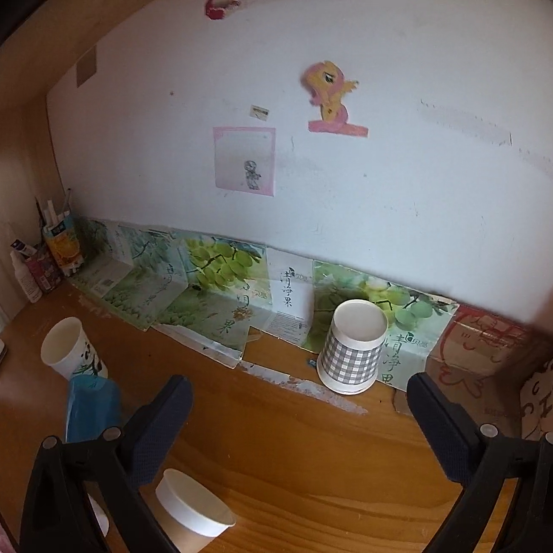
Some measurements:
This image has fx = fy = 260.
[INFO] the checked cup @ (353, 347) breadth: 0.056 m
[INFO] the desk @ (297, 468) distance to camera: 0.211 m
